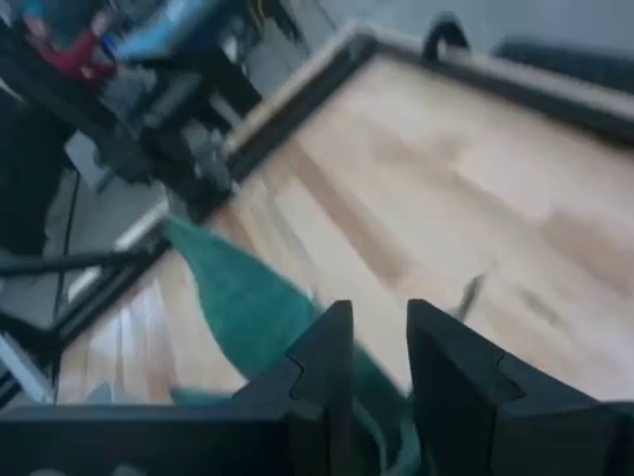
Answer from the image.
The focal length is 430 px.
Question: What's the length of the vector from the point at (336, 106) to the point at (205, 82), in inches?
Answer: Around 20 inches, point to point.

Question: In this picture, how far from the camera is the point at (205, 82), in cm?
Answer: It's roughly 105 centimetres from the lens.

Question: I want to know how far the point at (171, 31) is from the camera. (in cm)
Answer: 102 centimetres.

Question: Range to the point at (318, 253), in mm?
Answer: It's roughly 498 millimetres from the lens.

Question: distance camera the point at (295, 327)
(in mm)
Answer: I'd say 182 millimetres.

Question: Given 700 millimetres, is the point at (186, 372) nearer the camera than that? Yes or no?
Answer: yes

